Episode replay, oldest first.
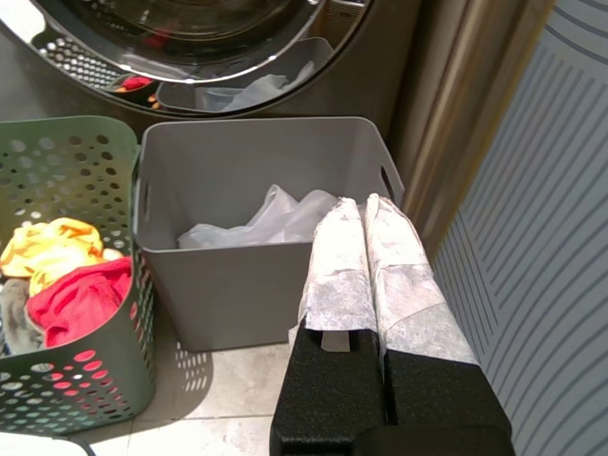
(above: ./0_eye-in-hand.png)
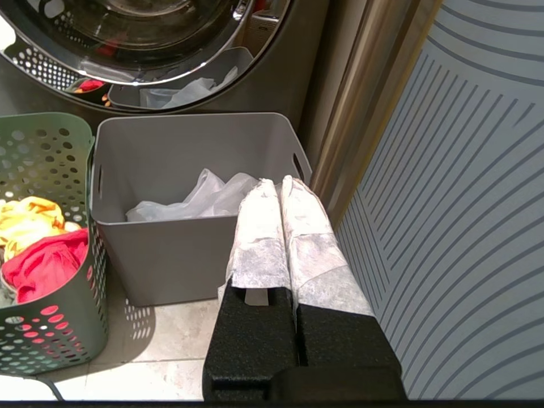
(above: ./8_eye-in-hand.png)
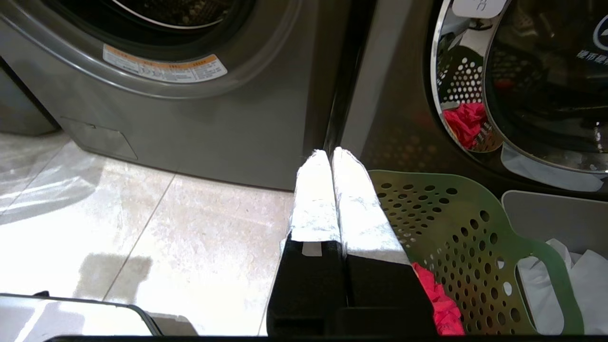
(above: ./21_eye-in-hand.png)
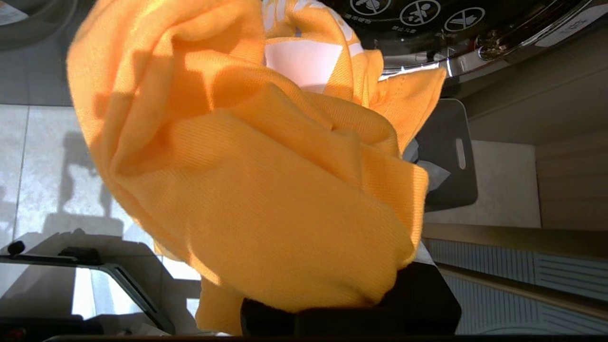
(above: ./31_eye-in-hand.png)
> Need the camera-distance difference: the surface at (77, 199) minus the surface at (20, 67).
Roughly 0.230 m
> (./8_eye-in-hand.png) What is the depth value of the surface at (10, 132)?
Roughly 0.617 m
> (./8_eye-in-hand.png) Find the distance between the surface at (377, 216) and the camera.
Roughly 0.373 m
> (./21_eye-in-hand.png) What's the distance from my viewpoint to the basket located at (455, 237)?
Roughly 0.576 m
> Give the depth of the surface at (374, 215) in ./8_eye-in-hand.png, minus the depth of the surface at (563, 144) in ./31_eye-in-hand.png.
-0.560 m
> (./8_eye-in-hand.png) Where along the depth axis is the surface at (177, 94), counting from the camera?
Roughly 0.658 m
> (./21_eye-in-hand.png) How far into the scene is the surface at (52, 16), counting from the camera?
Roughly 0.521 m
